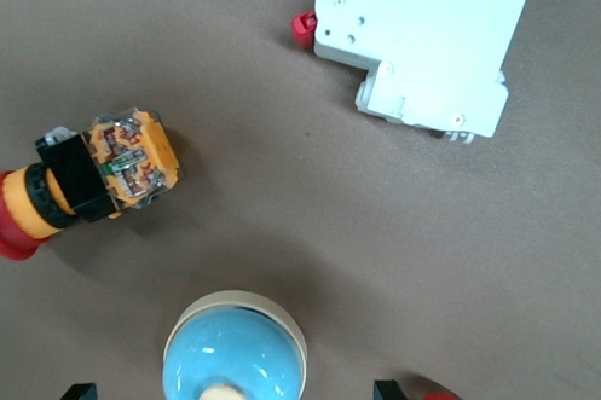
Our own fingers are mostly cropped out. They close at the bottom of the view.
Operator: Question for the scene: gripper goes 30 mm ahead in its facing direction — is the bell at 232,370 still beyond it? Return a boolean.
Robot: False
